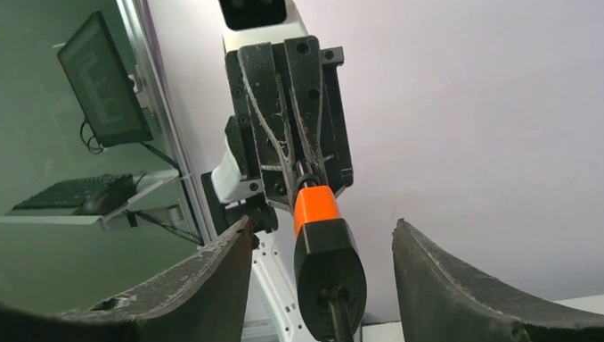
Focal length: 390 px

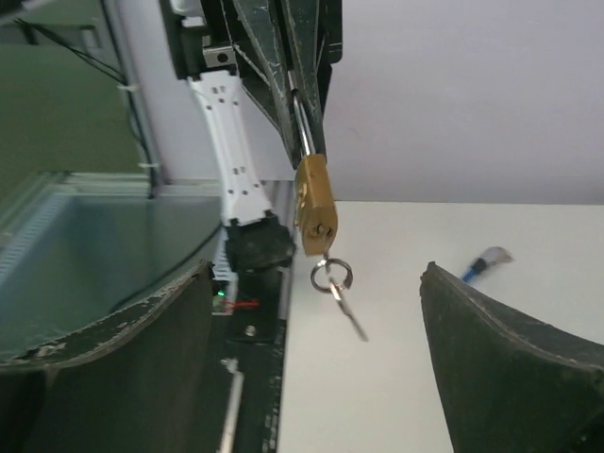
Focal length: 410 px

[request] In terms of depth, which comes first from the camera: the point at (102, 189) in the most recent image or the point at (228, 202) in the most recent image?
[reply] The point at (228, 202) in the most recent image.
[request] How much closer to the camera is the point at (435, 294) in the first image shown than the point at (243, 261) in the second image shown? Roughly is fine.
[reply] 45 centimeters.
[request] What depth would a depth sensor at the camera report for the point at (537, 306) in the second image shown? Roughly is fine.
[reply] 61 centimeters.
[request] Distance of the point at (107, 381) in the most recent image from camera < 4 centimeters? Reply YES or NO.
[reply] NO.
